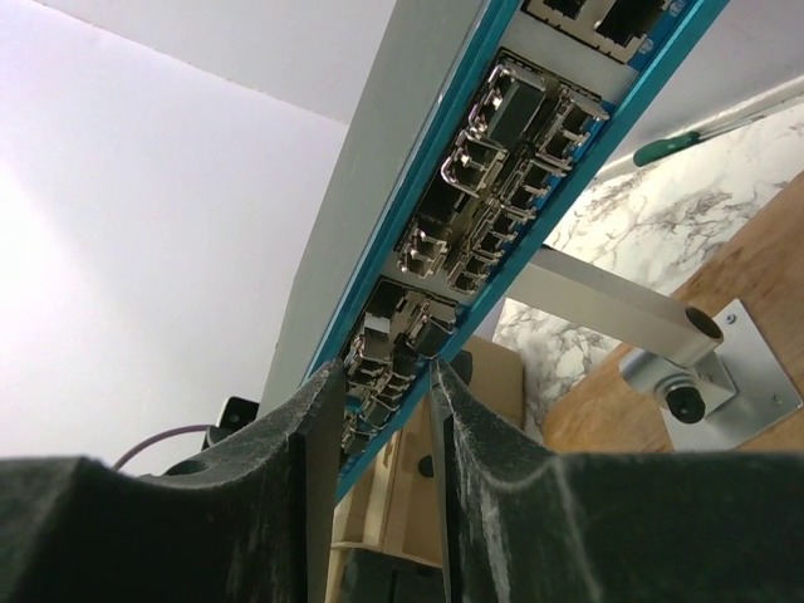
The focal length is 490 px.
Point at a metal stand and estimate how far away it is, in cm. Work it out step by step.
Position in the image: (721, 396)
Endpoints: (582, 261), (765, 428)
Size in pixels = √((765 - 582)² + (428 - 261)²) = 248 px
Real size ≈ 16.5 cm
Depth = focal length × real size / size in pixels = 490 × 16.5 / 248 = 32.6 cm
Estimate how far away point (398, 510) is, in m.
0.490
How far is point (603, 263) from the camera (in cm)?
59.4
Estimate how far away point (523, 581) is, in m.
0.047
